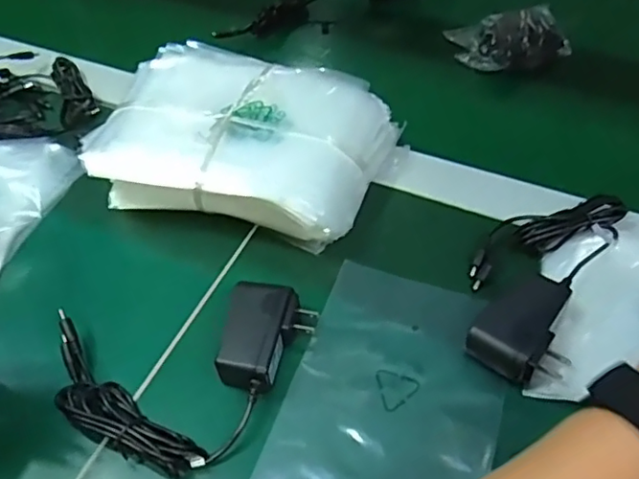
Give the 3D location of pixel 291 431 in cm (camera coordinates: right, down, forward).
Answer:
(-1.8, 12.2, 37.5)

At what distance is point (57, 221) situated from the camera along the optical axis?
0.496 meters

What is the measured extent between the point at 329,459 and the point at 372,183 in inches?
9.48

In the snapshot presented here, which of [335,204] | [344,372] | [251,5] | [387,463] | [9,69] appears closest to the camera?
[387,463]

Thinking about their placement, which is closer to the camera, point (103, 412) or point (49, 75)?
point (103, 412)

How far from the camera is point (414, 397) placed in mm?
388

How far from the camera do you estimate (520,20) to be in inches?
25.45

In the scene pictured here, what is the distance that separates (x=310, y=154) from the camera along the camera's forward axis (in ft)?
1.506

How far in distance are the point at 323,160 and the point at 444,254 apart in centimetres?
14.4

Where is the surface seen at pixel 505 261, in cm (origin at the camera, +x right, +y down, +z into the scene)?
(13.8, 1.6, 44.5)

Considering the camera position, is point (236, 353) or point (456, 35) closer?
point (236, 353)

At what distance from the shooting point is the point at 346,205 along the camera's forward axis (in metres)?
0.466

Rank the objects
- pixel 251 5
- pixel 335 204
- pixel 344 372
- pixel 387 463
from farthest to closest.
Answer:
pixel 251 5 → pixel 335 204 → pixel 344 372 → pixel 387 463

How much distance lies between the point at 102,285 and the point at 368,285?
0.213 m

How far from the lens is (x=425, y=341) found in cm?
41.1

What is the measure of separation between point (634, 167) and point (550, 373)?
0.446m

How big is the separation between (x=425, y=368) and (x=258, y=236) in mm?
168

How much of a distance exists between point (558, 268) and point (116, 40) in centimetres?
96.9

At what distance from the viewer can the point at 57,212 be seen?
50.1cm

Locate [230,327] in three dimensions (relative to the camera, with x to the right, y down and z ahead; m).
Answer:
(-0.060, 0.059, 0.395)

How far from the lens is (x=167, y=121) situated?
46.7cm

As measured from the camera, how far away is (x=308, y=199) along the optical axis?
0.437 m

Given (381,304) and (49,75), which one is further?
(49,75)
